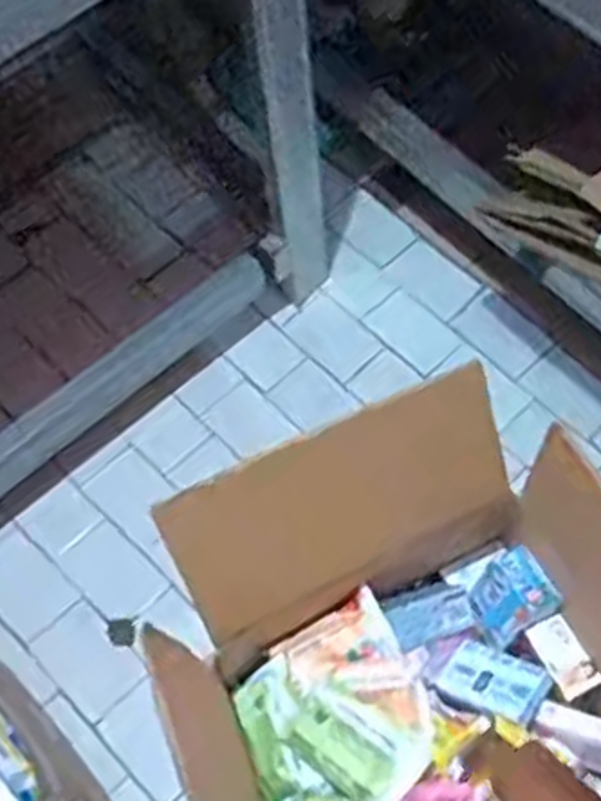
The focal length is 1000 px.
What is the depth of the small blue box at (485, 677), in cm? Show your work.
Edges: (442, 664), (541, 703)
Actual size ≈ 8.3 cm
Apparent size = √((541 - 442)² + (703 - 664)²) = 106 px
Depth = focal length × actual size / apparent size = 1000 × 8.3 / 106 = 78.3 cm
